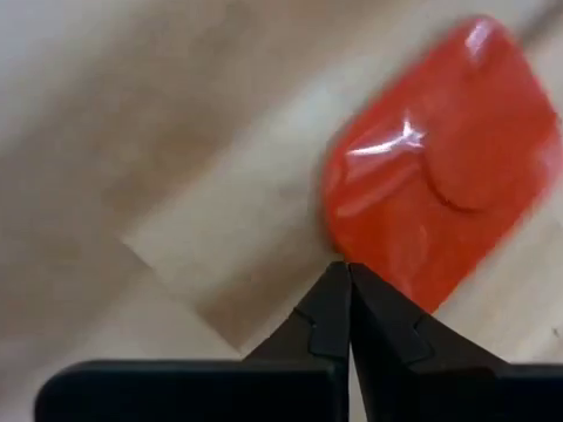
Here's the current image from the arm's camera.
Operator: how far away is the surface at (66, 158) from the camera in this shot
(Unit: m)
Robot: Approximately 0.094 m.
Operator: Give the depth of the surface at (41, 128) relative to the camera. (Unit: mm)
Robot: The camera is 92 mm from the surface at (41, 128).
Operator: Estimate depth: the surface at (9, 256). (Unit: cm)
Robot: Around 9.2 cm.
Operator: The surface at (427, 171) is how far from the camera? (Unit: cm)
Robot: Close to 11.8 cm.
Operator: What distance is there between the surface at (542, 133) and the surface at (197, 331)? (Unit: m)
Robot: 0.134 m or so.
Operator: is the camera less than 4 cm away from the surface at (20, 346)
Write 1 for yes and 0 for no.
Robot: 0
